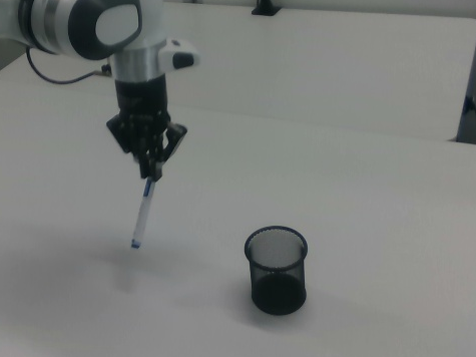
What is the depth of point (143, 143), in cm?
95.1
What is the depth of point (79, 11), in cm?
71.9
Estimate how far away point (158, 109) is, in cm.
87.8
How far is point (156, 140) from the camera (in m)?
0.924
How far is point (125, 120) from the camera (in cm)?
92.1
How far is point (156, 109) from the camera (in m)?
0.876
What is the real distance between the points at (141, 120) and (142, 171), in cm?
9.3
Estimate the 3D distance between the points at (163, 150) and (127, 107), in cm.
9.0
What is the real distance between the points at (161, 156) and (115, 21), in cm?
24.7
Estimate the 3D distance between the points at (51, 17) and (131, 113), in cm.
19.6
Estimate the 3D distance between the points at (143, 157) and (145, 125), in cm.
7.2
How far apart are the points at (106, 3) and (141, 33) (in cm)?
9.1
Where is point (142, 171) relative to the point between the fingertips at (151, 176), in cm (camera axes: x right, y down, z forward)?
-1.4, -0.9, -1.0
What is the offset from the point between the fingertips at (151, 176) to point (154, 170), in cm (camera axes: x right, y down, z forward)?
0.6, -1.1, -2.2
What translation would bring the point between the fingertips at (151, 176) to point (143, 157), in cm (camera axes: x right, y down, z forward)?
-1.2, -3.1, -1.7
